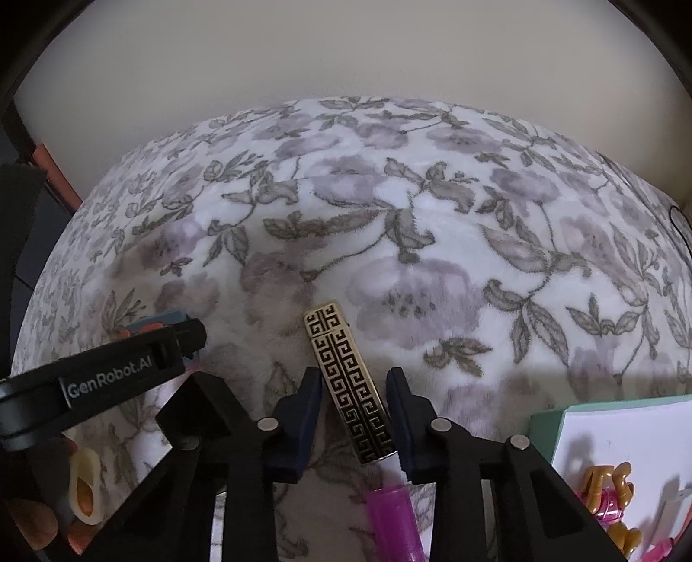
(1) Need depth of the magenta tube @ (394, 518) from the camera. I need it in mm. Roughly is fine. Don't use digits.
Solution: Ninety-one millimetres
(2) Need depth of point (225, 340) from the camera. I need it in mm. Roughly is fine. Don't use digits.
Solution: One hundred fifty millimetres
(3) Need depth of point (580, 311) from the camera. I need it in mm. Roughly is fine. Don't use digits.
Solution: One hundred twenty-five millimetres
(4) Need depth of point (343, 110) from the camera. I need it in mm. Roughly is fine. Don't use digits.
Solution: Two hundred sixty-five millimetres
(5) Need depth of point (442, 167) from the camera. I need it in mm. Roughly is fine. Don't use digits.
Solution: One hundred ninety-two millimetres
(6) Need depth of point (487, 381) from the camera. I need it in mm. Roughly is fine. Don't use digits.
Solution: One hundred twenty-one millimetres
